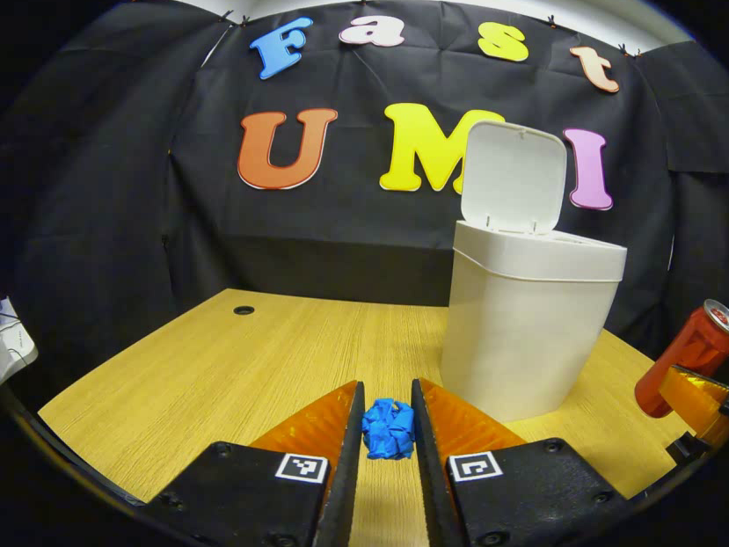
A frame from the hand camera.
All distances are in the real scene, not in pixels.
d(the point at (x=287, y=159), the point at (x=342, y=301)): 0.473 metres.
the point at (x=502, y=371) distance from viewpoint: 0.270 metres.
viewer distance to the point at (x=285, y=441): 0.084 metres.
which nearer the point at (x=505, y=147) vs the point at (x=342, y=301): The point at (x=505, y=147).
